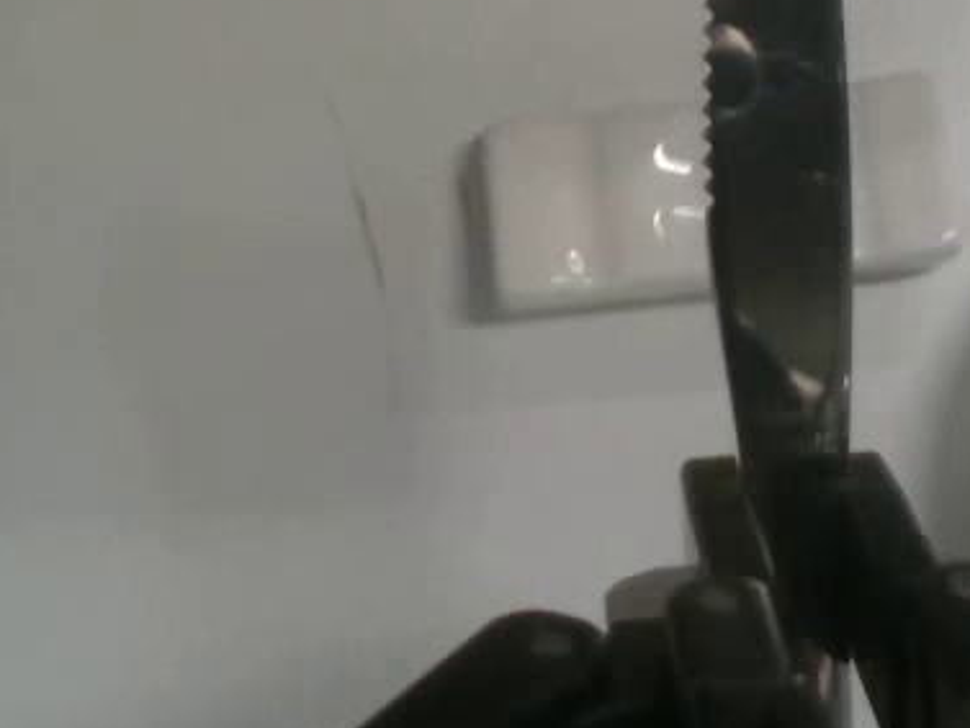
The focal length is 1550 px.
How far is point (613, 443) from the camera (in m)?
0.36
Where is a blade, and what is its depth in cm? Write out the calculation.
Pixel: (780, 212)
Opposite edges: (710, 68), (843, 64)
Size in pixels = √((843 - 710)² + (68 - 64)²) = 133 px
Physical size ≈ 1.5 cm
Depth = focal length × physical size / size in pixels = 1550 × 1.5 / 133 = 17.5 cm
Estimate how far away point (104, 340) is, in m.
0.37
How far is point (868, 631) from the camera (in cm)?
15.3
